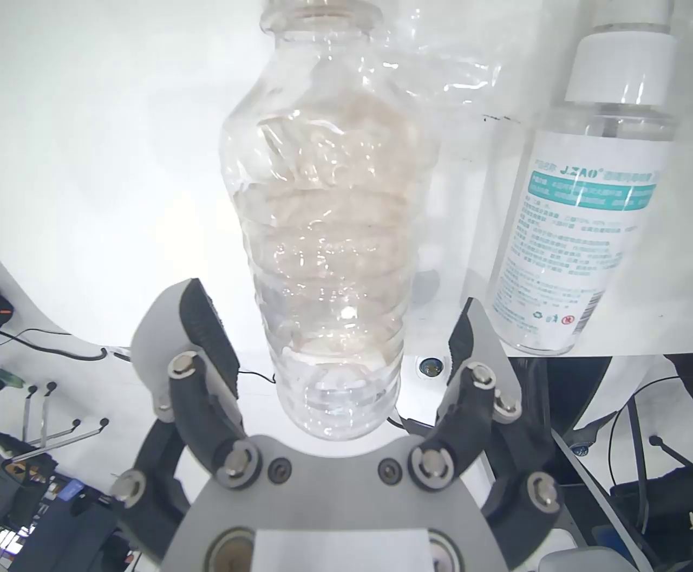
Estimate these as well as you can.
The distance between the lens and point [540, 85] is 0.087 metres.
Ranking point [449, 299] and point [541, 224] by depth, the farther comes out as point [449, 299].
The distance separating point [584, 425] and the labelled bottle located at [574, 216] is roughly 0.868 metres.
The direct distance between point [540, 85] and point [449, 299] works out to 0.102 metres.
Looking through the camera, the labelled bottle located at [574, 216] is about 0.080 metres away.
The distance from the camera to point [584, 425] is 0.619 metres.
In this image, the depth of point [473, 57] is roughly 0.086 metres.
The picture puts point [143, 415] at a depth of 1.565 metres.
